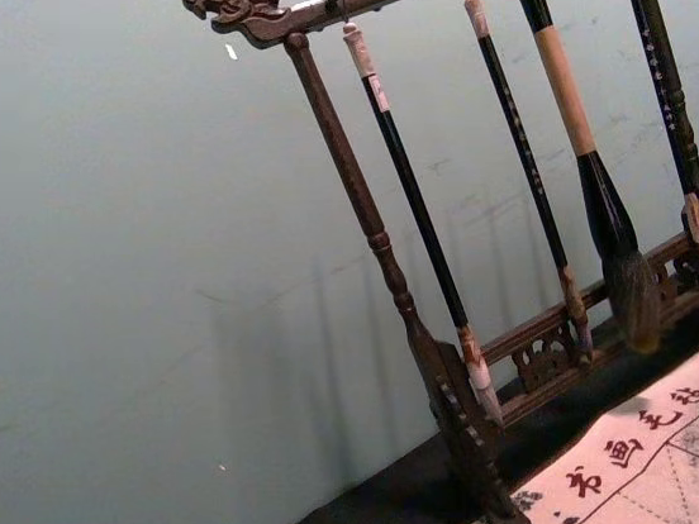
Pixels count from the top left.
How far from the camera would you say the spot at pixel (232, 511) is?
338 mm.
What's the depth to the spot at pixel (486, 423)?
250 mm.
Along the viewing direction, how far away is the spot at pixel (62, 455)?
324 mm.
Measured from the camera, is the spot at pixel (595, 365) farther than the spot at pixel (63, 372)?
No.
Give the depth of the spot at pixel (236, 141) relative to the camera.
321 mm.
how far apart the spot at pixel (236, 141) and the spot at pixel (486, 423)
225 mm.
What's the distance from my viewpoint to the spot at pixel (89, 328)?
316 mm.
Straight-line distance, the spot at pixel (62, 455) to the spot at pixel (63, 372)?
55 mm.
